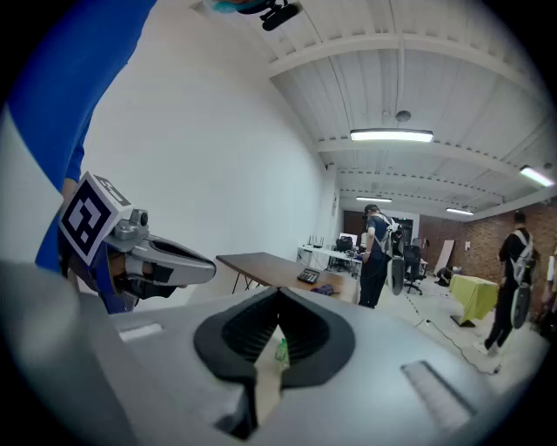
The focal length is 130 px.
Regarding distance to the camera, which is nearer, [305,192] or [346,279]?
[346,279]

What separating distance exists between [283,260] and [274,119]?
159.2 cm

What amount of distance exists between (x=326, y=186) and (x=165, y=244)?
3.373 metres

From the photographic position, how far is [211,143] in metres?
0.820

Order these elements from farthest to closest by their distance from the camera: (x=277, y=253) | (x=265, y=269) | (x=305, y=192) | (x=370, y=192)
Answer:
(x=370, y=192), (x=305, y=192), (x=277, y=253), (x=265, y=269)

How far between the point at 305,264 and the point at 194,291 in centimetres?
185.3

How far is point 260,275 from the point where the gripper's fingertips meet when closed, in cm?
71.8

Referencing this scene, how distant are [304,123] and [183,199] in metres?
2.323

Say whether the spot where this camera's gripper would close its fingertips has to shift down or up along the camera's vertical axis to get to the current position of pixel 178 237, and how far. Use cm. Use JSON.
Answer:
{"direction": "down", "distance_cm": 4.5}

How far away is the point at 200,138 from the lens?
741mm

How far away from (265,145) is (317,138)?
1.655 m

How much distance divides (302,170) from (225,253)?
66.90 inches

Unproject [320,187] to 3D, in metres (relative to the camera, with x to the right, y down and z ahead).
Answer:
(0.929, -0.799, 2.905)

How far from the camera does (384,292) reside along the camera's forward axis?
227.3 centimetres

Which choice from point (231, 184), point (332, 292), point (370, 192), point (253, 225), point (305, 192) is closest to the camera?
point (332, 292)

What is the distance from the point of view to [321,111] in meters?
1.649

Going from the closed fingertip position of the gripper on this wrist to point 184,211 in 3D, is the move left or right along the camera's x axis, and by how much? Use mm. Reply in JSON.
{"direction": "left", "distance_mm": 621}

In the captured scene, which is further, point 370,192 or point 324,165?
point 370,192

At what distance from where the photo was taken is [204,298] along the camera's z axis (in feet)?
2.928

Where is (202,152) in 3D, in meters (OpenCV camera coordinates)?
(-0.547, -0.493, 0.777)

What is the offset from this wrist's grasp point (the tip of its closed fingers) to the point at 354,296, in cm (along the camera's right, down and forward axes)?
(43.1, 37.1, 52.7)

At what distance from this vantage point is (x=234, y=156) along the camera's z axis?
3.288 feet

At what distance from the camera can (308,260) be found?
7.596 ft

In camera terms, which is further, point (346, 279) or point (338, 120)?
point (338, 120)

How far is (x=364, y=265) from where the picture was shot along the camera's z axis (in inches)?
56.00

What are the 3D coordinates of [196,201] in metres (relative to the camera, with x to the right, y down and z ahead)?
(-0.579, -0.143, 0.808)

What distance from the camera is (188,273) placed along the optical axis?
0.408 ft
